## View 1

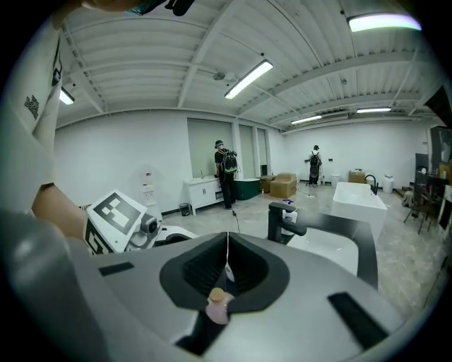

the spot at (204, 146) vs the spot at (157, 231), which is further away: spot at (204, 146)
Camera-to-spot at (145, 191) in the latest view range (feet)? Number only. 6.8
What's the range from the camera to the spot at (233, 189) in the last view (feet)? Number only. 9.3
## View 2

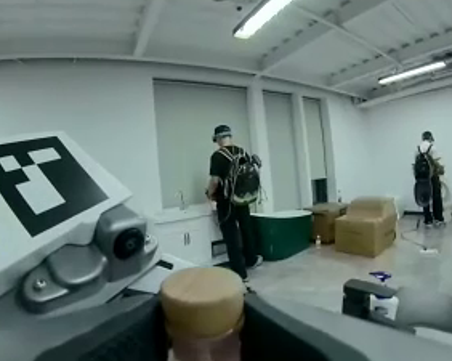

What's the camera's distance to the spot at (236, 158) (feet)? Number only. 8.4
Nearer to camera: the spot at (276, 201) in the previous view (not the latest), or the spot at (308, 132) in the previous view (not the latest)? spot at (276, 201) in the previous view (not the latest)
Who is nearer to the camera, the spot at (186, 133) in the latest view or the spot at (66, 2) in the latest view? spot at (66, 2) in the latest view
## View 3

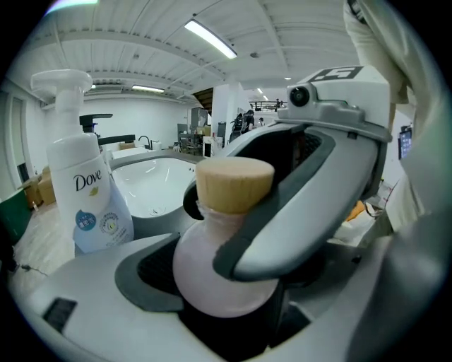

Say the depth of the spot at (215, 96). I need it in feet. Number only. 11.1
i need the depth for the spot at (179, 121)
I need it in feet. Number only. 17.1
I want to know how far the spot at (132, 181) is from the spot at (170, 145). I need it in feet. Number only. 19.5
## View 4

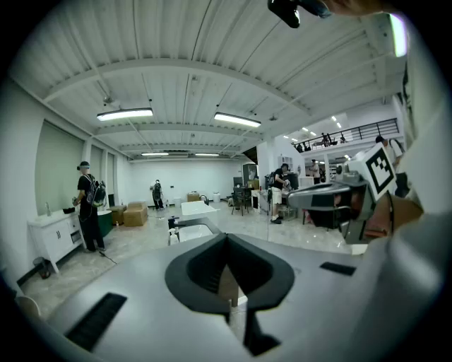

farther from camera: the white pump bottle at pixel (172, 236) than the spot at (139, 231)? Nope.
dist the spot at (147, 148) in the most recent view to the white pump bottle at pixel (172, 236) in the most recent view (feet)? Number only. 15.7
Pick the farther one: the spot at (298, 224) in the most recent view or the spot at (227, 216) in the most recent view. spot at (227, 216) in the most recent view
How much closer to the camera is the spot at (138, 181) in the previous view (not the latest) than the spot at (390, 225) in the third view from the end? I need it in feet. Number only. 9.2
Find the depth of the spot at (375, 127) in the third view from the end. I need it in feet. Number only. 16.9
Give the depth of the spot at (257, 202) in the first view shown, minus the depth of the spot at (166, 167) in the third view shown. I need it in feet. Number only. 8.3
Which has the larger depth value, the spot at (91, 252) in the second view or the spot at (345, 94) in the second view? spot at (345, 94) in the second view
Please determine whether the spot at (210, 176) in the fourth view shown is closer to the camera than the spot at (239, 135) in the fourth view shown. Nope.
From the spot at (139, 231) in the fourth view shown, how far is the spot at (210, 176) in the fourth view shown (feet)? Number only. 13.8
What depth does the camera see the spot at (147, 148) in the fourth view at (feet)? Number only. 12.9
